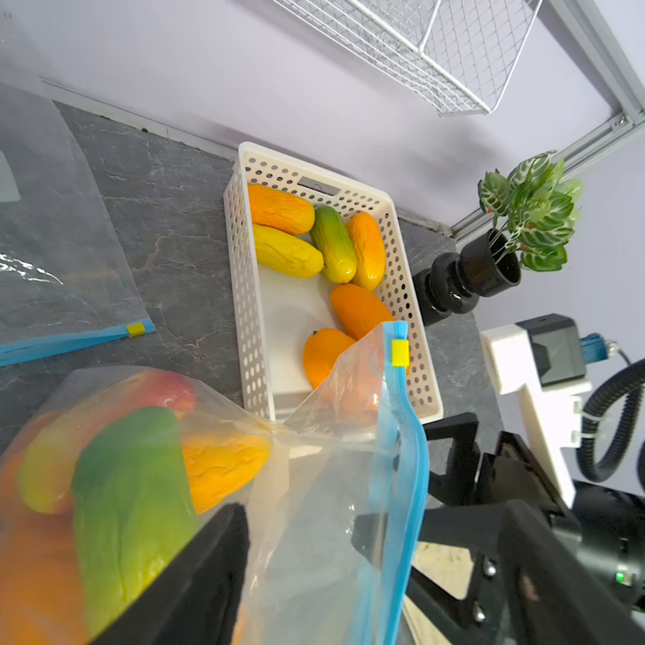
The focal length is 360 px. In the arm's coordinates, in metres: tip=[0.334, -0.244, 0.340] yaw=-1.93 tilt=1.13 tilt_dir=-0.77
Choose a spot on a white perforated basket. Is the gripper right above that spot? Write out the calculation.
White perforated basket: at (284, 307)
Where the gripper would land: (128, 531)
Offset right in the image ~ 0.112 m
Offset up in the image ~ 0.245 m
Image right, in the arm's axes = (cos(yaw), sin(yaw)) = (cos(-1.93), sin(-1.93)) = (-0.352, -0.936)
Image up, in the arm's axes = (-sin(yaw), cos(yaw)) = (0.936, -0.352)
Move = offset right * image right + offset up * image up = 0.112 * (-0.352, -0.936) + 0.245 * (0.936, -0.352) = (0.190, -0.191) m
Goal = tip + move = (0.334, -0.244) + (0.190, -0.191) = (0.524, -0.435) m
Distance to move = sqrt(0.190**2 + (-0.191)**2) = 0.269 m
Lined up (within 0.02 m)? 0.269 >= 0.02, so no
